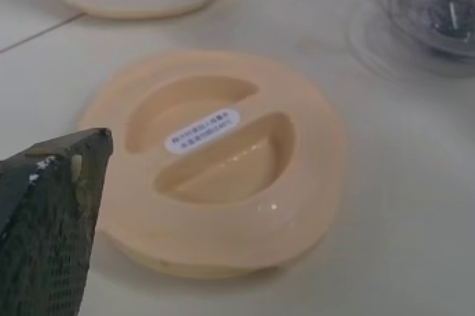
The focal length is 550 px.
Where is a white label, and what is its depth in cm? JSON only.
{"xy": [225, 120], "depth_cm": 26.7}
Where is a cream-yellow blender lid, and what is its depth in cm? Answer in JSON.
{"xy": [227, 165], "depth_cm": 26.9}
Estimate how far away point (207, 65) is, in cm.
29.4
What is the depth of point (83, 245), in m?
0.09
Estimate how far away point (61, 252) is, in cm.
7.5
